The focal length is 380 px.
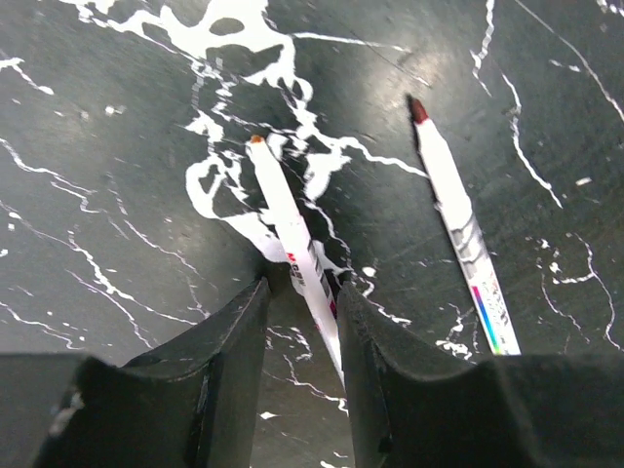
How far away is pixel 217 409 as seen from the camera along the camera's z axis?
69 mm

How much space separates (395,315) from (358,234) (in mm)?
43

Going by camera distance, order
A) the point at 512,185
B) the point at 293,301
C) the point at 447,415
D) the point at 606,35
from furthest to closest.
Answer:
the point at 293,301, the point at 512,185, the point at 606,35, the point at 447,415

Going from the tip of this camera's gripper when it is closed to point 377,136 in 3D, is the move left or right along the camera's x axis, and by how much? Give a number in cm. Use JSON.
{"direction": "right", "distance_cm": 2.4}

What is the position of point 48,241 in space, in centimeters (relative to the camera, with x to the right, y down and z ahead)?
(-9.2, 0.2, 13.6)

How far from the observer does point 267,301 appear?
0.481 ft

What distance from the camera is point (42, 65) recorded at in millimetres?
106

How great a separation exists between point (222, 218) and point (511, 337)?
4.88 inches

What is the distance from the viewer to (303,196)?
0.13 m

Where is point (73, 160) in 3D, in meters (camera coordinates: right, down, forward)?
(-0.074, -0.024, 0.120)

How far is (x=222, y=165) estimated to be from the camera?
0.403ft

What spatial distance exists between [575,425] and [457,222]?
0.10 m

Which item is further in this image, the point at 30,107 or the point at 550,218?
the point at 550,218

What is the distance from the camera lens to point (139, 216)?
0.13 metres

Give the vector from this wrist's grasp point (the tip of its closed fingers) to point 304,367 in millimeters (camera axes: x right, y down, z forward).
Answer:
(2, 40, 24)

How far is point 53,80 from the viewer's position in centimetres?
10.8

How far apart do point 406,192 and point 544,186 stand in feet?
0.16

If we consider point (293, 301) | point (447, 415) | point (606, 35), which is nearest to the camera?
point (447, 415)

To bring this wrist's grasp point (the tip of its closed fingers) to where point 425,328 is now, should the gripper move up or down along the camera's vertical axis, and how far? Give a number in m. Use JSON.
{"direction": "down", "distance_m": 0.020}

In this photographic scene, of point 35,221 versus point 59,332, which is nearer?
point 35,221

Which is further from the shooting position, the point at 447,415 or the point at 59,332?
the point at 59,332

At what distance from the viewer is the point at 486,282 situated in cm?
13.7

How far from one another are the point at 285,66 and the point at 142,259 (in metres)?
0.09

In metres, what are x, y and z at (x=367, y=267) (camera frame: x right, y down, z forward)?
(0.023, 0.012, 0.145)

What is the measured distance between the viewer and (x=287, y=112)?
4.52 inches

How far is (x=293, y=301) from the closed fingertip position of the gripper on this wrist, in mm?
8

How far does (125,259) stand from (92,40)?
7.3 cm
